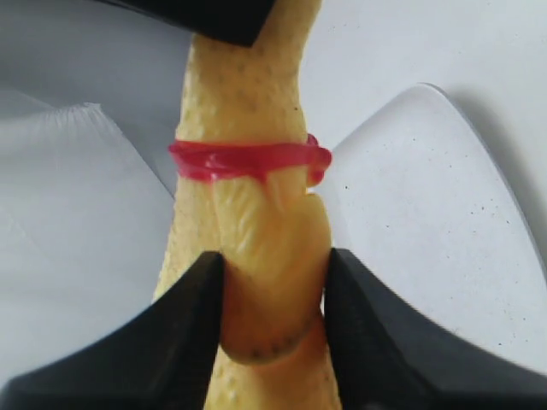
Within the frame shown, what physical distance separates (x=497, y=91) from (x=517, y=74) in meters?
0.02

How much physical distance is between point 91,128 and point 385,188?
0.58 meters

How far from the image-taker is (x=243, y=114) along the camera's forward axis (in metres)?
0.12

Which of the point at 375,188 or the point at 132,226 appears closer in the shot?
the point at 375,188

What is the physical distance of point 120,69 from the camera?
2.761 feet

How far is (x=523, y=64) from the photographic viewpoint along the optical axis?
25.5 cm

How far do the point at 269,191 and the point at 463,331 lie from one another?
296mm

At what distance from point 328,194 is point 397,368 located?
422mm

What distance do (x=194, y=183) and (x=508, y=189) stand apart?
23.3cm

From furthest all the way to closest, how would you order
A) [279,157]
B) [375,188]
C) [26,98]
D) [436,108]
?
1. [26,98]
2. [375,188]
3. [436,108]
4. [279,157]

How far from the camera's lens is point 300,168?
0.12 metres

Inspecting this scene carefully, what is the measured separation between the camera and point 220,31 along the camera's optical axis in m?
0.11

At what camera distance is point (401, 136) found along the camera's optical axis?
357mm

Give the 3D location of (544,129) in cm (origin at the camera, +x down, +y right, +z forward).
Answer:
(-3.4, 16.1, 25.1)

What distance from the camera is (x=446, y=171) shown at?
1.053 feet

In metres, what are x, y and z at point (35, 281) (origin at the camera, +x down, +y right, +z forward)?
(0.156, -0.387, 0.695)

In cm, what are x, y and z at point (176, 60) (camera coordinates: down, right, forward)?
(-26.5, -20.1, 88.7)

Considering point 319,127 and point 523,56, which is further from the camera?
point 319,127

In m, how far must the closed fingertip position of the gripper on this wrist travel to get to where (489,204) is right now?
0.23

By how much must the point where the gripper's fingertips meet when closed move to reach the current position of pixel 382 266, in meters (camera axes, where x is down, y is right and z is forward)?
(0.048, 0.107, 0.297)

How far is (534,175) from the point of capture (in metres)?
0.26

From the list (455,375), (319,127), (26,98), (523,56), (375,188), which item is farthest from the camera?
(26,98)

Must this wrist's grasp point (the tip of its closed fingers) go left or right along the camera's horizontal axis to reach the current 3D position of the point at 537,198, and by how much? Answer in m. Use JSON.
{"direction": "right", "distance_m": 0.162}

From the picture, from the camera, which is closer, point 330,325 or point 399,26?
point 330,325

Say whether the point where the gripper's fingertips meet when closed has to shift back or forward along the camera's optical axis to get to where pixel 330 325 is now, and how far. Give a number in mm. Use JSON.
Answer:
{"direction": "back", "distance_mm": 43}

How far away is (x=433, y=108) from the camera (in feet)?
1.05
